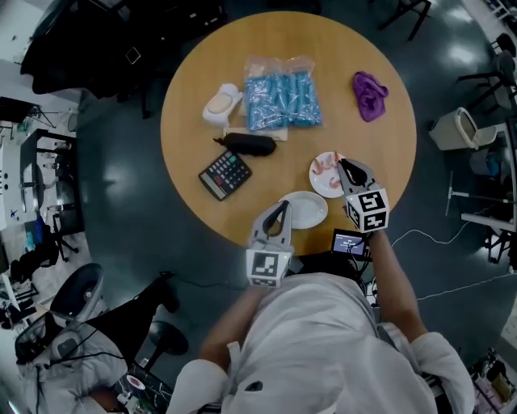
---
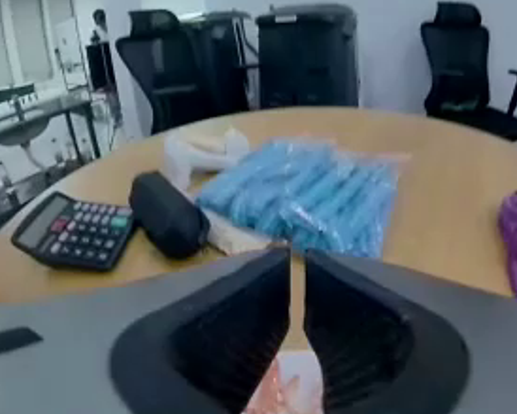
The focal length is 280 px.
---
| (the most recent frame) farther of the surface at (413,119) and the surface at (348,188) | The surface at (413,119) |
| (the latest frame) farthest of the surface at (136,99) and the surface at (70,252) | The surface at (136,99) |
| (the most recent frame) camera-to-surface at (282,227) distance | 35 centimeters |
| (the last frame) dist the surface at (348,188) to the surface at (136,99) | 221 centimeters |
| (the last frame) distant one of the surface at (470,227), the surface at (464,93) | The surface at (464,93) |
